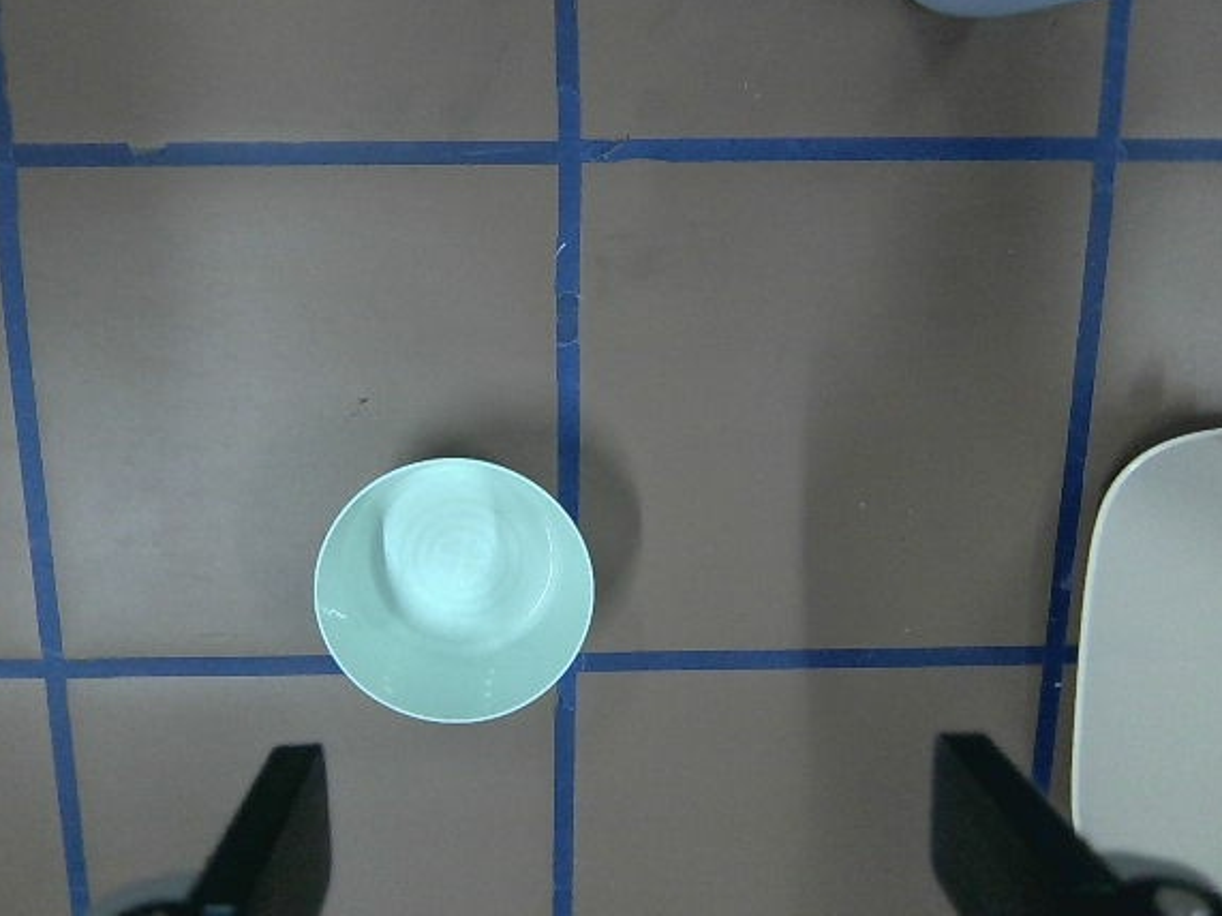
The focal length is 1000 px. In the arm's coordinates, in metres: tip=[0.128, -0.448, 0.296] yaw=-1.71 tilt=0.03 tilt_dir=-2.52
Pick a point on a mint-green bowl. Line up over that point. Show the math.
Mint-green bowl: pixel (452, 583)
Spot straight below the gripper: (566, 443)
Error right in the picture ≈ -0.055 m
Error up in the picture ≈ -0.066 m
Picture right, in the arm's axes = (cos(yaw), sin(yaw)) = (cos(-1.71), sin(-1.71)) = (-0.139, -0.990)
Picture up, in the arm's axes = (-sin(yaw), cos(yaw)) = (0.990, -0.139)
Move = error right · picture right + error up · picture up = -0.055 · (-0.139, -0.990) + (-0.066) · (0.990, -0.139) = (-0.058, 0.064) m
Target = tip + move = (0.128, -0.448) + (-0.058, 0.064) = (0.070, -0.384) m
Distance to move = √((-0.058)² + 0.064²) = 0.086 m
Lined up already (within 0.02 m)? 0.086 ≥ 0.02, so no
